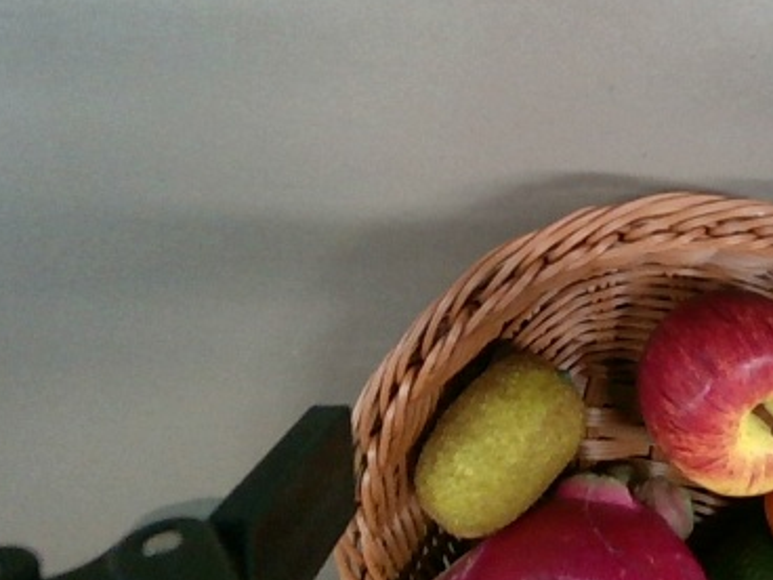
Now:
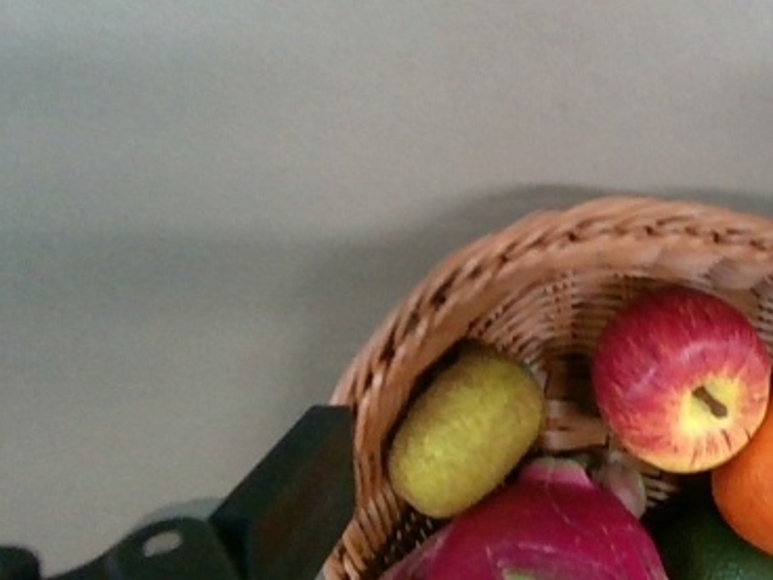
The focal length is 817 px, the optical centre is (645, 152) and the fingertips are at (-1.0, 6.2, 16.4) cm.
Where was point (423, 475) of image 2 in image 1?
[452, 495]
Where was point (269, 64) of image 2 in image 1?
[288, 34]
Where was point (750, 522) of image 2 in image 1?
out of view
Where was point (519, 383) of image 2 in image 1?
[559, 394]
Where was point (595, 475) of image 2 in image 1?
[638, 493]
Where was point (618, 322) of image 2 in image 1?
[669, 329]
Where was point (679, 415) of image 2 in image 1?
[736, 436]
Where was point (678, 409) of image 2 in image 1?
[736, 430]
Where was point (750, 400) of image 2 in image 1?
out of view
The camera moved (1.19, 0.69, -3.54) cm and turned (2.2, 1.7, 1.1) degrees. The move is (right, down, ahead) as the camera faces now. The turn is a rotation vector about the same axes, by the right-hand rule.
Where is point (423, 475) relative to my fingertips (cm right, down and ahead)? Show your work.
Match in image 1: (452, 495)
Lens distortion: small
With the camera's turn undone = (452, 495) rotated by (-2.2, -1.7, -1.1) degrees = (430, 539)
Disparity in y = 539 - 475 = 64 px
Pixels from centre = 539 - 152 = 387 px
Depth = (focal length * move down - pixels from centre * move ahead) / disparity = (817 * 0.69 - 387 * (-3.54)) / 64 = (563.73 - (-1369.98)) / 64 = 1933.71 / 64 = 30.2 cm
Right of the camera ~ -8.3 cm
Down from the camera ~ 12.1 cm
From the fingertips = (right, down, depth) - fingertips = (-8.3, 12.1, 30.2) - (-1.0, 6.2, 16.4) = (-7.3, 5.9, 13.8) cm
Between the fingers? no
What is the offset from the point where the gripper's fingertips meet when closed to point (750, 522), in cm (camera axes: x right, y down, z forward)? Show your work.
Match in image 1: out of view, so can't triangulate
Estimated depth ~ 33.4 cm
Right of the camera = (x - centre x) * depth / focal length = (750 - 645) * 33.4 / 817 = 4.3 cm
Down from the camera = (y - centre y) * depth / focal length = (522 - 152) * 33.4 / 817 = 15.1 cm
From the fingertips = (right, down, depth) - fingertips = (4.3, 15.1, 33.4) - (-1.0, 6.2, 16.4) = (5.3, 8.9, 17.0) cm
Between the fingers? no
